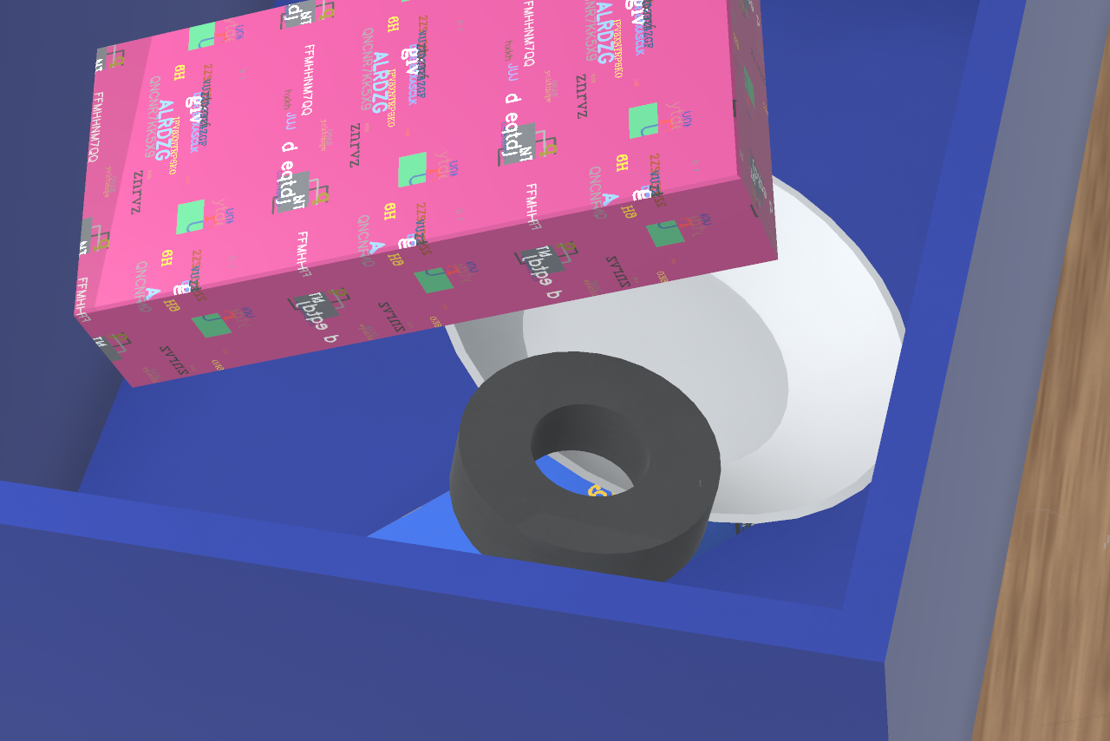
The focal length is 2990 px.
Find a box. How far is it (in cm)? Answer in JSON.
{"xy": [412, 170], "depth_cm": 74.4}
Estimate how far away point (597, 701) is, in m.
0.67
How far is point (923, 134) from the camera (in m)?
0.99
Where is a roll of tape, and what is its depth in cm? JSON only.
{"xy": [604, 426], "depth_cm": 80.4}
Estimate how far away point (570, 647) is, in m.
0.65
